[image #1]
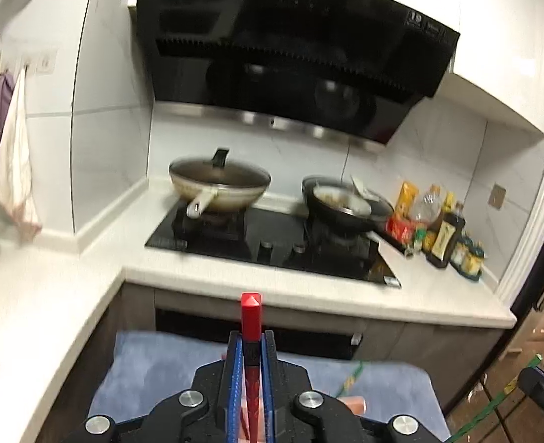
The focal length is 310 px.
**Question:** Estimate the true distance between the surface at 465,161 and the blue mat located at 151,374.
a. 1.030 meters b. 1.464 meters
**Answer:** b

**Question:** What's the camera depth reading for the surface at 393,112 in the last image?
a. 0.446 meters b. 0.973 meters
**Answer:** b

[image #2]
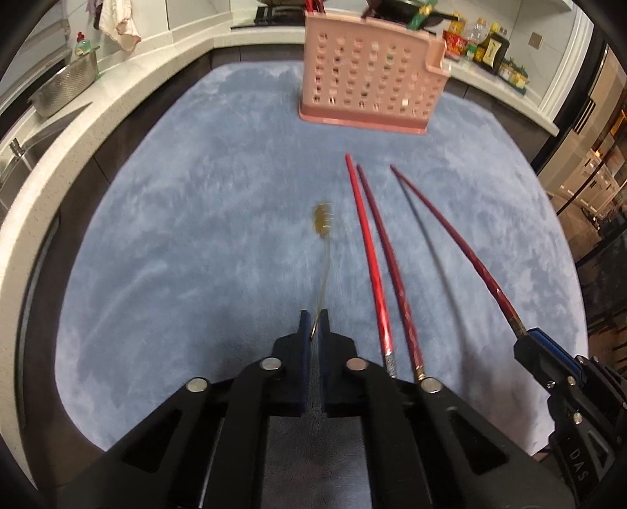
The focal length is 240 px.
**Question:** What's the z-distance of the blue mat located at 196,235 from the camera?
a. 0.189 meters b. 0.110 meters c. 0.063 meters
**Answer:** a

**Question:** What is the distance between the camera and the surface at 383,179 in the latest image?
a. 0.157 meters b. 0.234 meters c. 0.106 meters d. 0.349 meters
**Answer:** b

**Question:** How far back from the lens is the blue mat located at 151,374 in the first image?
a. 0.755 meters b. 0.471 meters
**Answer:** b

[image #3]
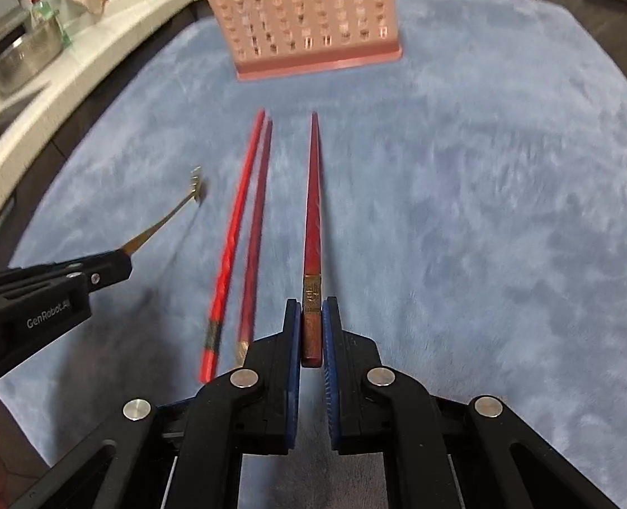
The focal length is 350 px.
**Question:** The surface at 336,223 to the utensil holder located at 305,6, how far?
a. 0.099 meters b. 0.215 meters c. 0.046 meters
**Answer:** b

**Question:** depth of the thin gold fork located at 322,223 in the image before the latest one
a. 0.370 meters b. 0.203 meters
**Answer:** b

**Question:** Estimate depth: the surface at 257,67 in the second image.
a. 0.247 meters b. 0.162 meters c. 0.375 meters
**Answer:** c

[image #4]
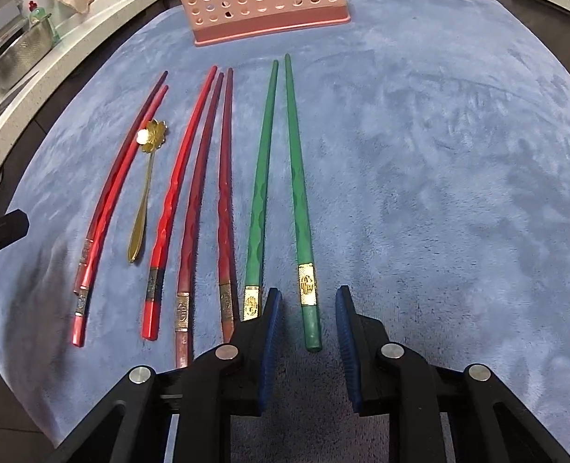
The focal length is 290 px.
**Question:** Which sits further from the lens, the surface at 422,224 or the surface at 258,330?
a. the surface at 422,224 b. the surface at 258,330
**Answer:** a

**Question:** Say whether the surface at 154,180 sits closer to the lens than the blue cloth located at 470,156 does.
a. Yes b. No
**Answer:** b

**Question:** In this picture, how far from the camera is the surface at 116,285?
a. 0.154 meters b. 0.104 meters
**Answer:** a

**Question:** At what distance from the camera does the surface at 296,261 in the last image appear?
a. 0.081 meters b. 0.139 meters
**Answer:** b

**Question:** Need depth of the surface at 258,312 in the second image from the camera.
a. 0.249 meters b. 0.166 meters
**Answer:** b

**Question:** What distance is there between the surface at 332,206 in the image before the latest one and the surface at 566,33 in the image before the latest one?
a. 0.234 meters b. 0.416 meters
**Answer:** b

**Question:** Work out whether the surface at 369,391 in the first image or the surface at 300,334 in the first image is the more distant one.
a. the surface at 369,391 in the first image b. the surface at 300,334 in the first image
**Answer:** b

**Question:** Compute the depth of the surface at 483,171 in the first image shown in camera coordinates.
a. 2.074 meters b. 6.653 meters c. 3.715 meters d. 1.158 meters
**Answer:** d

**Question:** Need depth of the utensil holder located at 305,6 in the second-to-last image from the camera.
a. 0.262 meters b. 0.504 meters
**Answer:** a

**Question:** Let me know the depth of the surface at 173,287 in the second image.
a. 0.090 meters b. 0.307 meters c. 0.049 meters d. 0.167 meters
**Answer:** d

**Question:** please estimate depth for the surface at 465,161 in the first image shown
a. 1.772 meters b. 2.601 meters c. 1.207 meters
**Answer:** c

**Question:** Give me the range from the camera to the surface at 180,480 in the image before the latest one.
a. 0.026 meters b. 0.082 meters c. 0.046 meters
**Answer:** c

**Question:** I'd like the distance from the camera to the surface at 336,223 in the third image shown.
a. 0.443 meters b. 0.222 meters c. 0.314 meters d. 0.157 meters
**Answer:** b

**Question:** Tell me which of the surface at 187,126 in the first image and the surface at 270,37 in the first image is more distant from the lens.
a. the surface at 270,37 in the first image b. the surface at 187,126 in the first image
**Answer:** b

